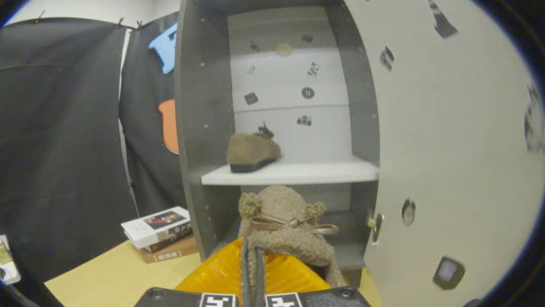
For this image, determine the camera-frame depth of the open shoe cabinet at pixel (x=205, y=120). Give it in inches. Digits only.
16.2
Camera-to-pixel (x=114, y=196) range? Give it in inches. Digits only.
30.8
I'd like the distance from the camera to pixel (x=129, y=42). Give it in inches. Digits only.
32.1
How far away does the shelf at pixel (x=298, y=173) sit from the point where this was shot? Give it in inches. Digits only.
15.0
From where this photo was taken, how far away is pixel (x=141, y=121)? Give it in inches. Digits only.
34.0
